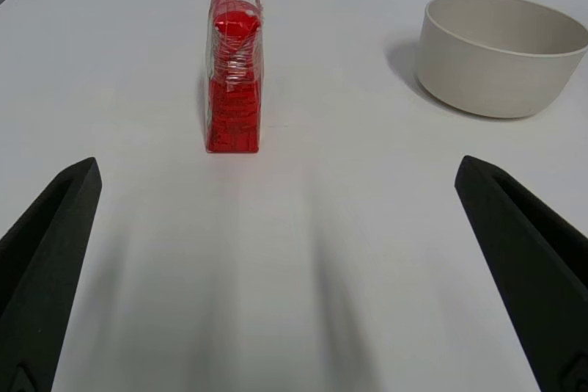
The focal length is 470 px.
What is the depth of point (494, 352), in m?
0.20
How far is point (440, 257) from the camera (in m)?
0.24
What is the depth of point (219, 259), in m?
0.24
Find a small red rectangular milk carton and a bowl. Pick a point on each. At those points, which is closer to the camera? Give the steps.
Small red rectangular milk carton: pixel (233, 37), depth: about 25.3 cm
Bowl: pixel (507, 53), depth: about 30.3 cm
Comparison: 25.3 < 30.3
Closer: small red rectangular milk carton
